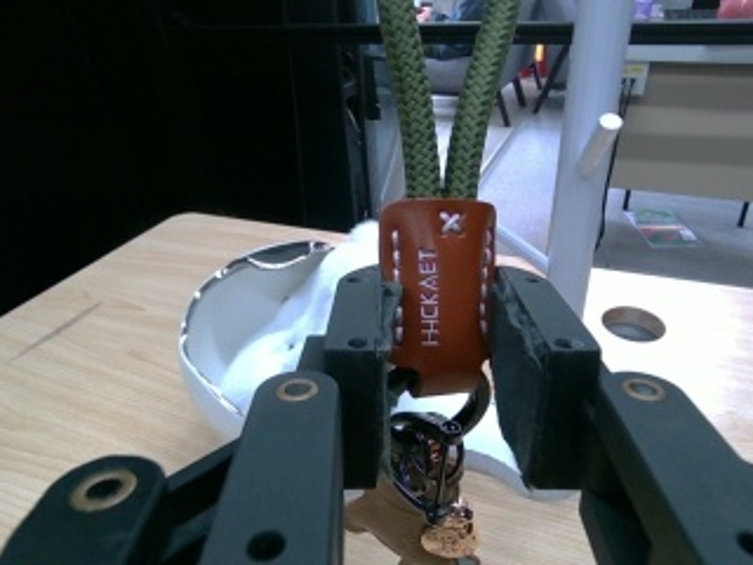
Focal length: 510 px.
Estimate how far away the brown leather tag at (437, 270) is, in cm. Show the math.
Physical size ≈ 3.6 cm
Edges: (437, 198), (437, 394)
Size in the image = 394 - 198 = 196 px
Distance = focal length * physical size / size in the image = 510 * 3.6 / 196 = 9.4 cm
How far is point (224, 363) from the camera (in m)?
0.34
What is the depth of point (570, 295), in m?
0.24
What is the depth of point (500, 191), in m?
2.25
